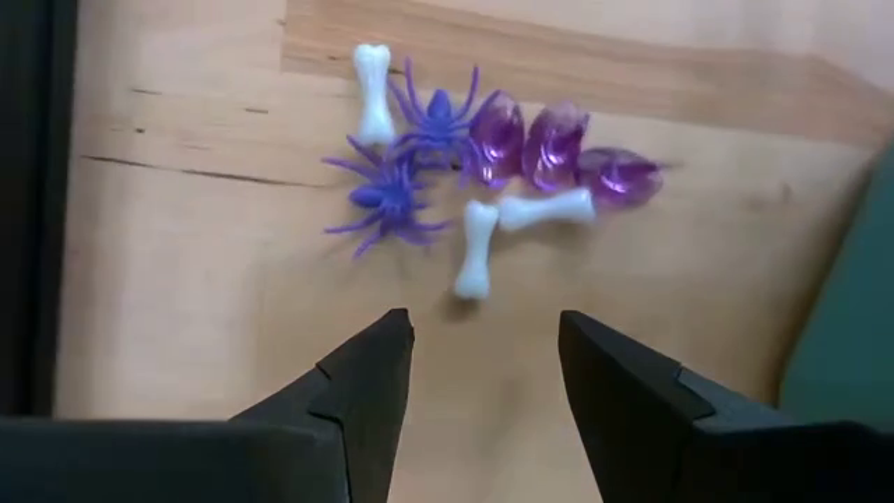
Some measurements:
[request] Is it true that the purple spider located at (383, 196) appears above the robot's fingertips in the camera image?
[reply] yes
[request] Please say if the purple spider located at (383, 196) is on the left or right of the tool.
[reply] left
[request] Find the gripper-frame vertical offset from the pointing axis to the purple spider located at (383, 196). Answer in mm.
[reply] up by 29 millimetres
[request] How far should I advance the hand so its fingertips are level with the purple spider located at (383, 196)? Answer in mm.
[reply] 21 millimetres
